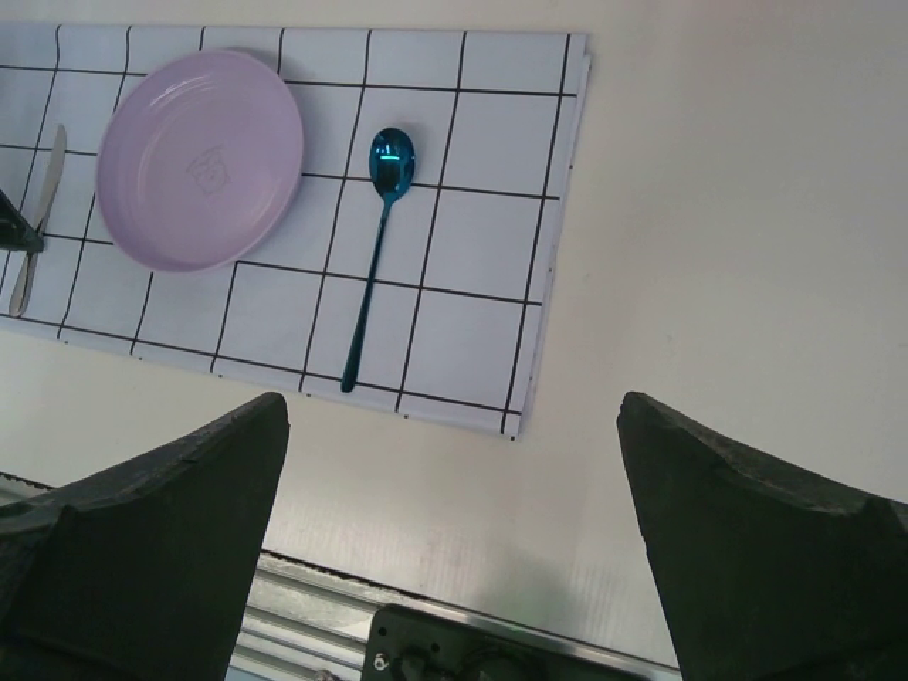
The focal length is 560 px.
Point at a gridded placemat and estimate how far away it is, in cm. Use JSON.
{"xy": [487, 102], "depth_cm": 43.9}
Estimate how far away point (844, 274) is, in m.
0.369
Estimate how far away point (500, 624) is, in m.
0.390
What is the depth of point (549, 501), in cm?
39.3
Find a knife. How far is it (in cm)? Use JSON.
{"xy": [58, 155], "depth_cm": 52.7}
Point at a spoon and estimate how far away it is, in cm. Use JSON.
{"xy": [392, 156], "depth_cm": 42.0}
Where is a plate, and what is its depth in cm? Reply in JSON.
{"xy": [200, 159], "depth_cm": 48.6}
